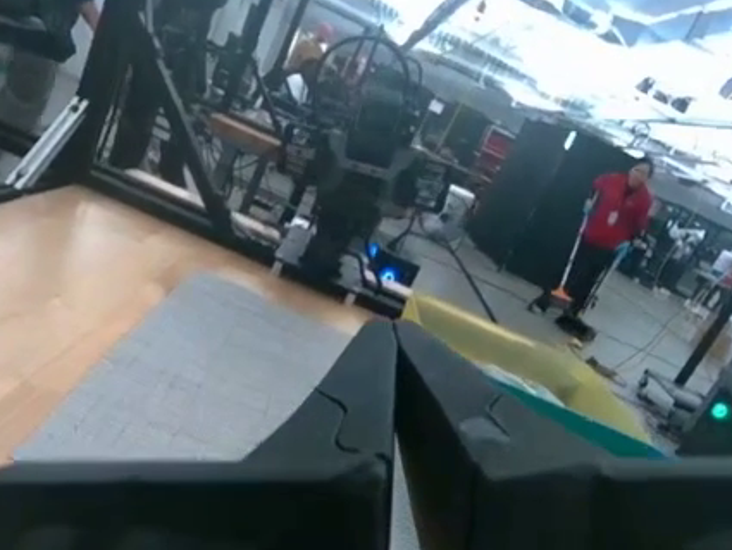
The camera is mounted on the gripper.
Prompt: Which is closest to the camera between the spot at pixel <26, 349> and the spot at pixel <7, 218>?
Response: The spot at pixel <26, 349>

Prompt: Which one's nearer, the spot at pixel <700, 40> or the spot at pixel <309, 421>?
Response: The spot at pixel <309, 421>

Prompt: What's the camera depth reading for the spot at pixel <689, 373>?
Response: 14.2 ft

